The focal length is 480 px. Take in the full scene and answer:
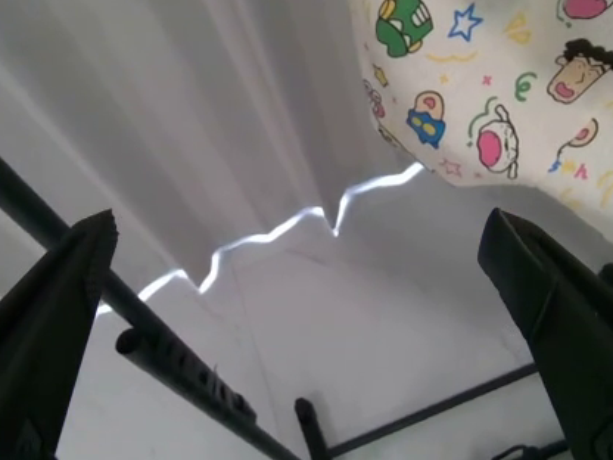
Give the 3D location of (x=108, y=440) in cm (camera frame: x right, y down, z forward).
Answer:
(-49.3, 52.4, 113.6)

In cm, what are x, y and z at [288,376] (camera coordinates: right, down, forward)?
(-4.5, 34.9, 113.2)

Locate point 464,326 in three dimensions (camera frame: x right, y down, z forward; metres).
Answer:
(0.353, 0.217, 1.104)

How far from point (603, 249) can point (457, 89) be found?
0.873 meters

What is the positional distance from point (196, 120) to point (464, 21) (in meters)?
0.744

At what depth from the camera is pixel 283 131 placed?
1147 millimetres

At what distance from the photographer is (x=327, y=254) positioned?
1299mm

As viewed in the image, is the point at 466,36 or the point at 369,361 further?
the point at 369,361

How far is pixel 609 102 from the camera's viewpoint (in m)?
0.396

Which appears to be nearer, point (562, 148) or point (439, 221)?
point (562, 148)

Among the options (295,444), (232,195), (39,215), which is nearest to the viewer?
(39,215)

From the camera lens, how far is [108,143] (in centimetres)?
99.6

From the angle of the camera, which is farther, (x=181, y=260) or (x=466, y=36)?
(x=181, y=260)

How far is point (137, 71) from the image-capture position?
35.95 inches

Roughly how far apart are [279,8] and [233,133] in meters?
0.296

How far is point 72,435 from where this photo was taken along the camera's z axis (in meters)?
1.154

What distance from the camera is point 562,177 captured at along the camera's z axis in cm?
41.4

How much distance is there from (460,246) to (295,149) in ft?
1.553

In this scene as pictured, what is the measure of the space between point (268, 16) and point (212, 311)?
2.467ft

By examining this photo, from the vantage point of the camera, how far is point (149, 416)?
1.147m

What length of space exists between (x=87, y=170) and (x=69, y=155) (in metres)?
0.053

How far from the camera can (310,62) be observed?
1.044 metres

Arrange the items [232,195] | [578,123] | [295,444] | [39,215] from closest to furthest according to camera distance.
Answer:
[39,215] → [578,123] → [295,444] → [232,195]
